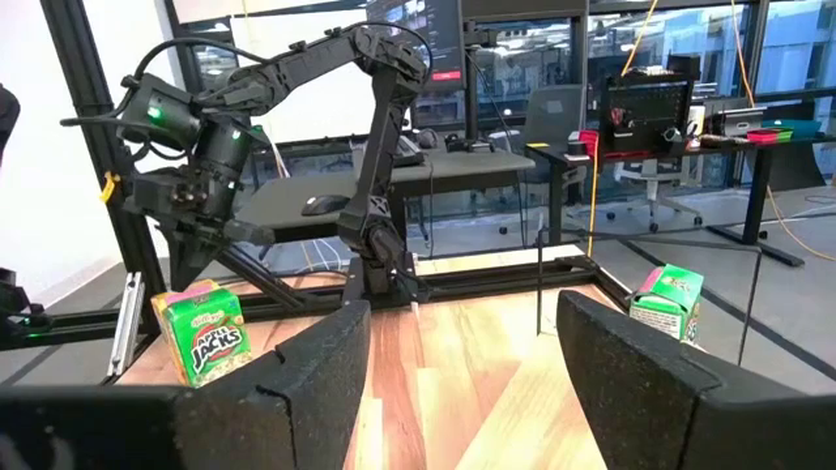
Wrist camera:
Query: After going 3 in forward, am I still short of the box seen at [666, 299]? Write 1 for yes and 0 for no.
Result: 1
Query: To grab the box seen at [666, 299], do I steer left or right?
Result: Right
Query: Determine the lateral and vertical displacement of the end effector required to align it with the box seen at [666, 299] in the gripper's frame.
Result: 7.0 in to the right and 4.2 in down
